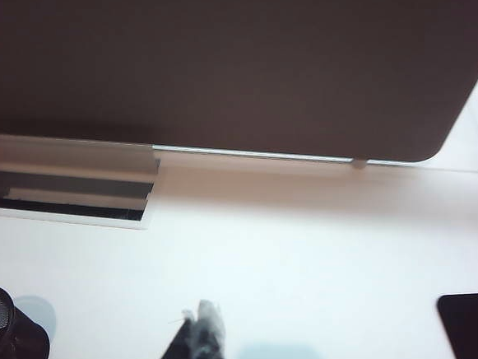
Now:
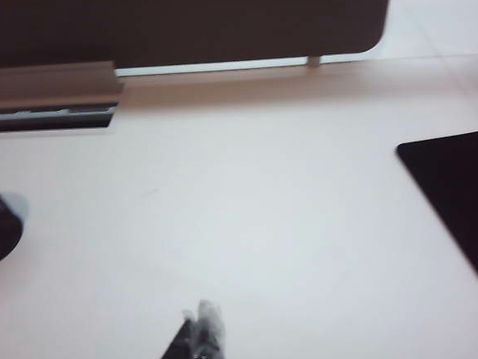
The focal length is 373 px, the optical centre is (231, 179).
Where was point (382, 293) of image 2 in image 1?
out of view
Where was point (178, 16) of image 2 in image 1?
[224, 115]
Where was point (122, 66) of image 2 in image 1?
[160, 145]
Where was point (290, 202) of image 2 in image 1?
[324, 358]
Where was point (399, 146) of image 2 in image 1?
[441, 298]
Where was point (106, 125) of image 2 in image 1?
[139, 218]
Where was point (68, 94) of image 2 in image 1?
[102, 168]
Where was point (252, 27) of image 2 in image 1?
[299, 132]
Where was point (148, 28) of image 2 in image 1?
[191, 120]
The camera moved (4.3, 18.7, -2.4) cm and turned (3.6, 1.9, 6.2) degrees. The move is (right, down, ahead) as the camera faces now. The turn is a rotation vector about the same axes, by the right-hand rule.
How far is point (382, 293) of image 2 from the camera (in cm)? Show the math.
Match in image 1: out of view, so can't triangulate
Estimated depth ≈ 34.5 cm
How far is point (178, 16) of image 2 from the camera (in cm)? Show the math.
Match in image 1: (224, 115)
Lens distortion: small
Corrected for the turn = (224, 115) rotated by (-3.6, -1.9, -6.2) degrees = (206, 141)
Shift in y = 141 - 16 = 125 px
Pixels from centre = 141 - 179 = -38 px
Depth = (focal length × move down - pixels from centre × move ahead) / shift = (373 × 18.7 - (-38) × (-2.4)) / 125 = (6975.1 - 91.2) / 125 = 6883.9 / 125 = 55.1 cm
